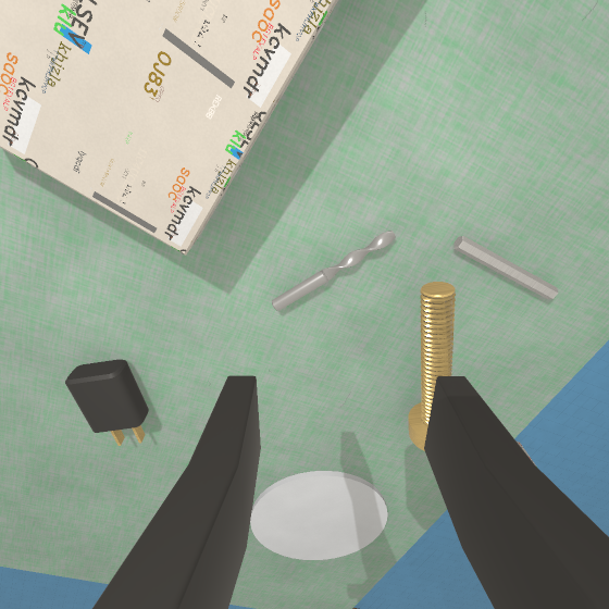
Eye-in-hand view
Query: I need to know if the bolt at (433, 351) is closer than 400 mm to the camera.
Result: Yes
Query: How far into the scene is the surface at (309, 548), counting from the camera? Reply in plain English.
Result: 289 mm from the camera.
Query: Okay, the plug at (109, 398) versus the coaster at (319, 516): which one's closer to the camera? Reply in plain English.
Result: The plug is nearer the lens.
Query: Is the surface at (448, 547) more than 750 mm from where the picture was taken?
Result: Yes
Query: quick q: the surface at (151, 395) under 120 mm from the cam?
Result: No
